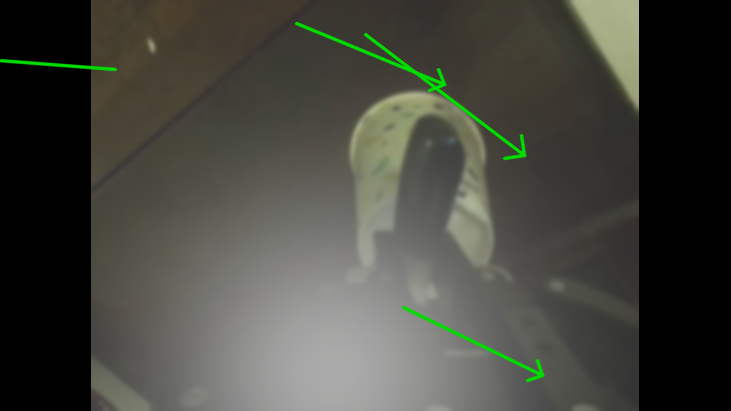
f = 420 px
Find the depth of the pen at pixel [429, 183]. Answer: roughly 0.141m
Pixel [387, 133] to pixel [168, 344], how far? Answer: roughly 0.318m
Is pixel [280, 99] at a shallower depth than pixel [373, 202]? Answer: no
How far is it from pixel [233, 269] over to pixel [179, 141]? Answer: roughly 0.115m
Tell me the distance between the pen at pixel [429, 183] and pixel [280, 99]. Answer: roughly 0.171m
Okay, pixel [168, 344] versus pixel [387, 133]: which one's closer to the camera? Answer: pixel [387, 133]
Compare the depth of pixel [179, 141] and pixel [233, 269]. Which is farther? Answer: pixel [233, 269]
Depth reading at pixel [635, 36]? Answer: roughly 0.225m
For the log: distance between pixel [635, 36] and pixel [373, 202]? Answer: roughly 0.162m
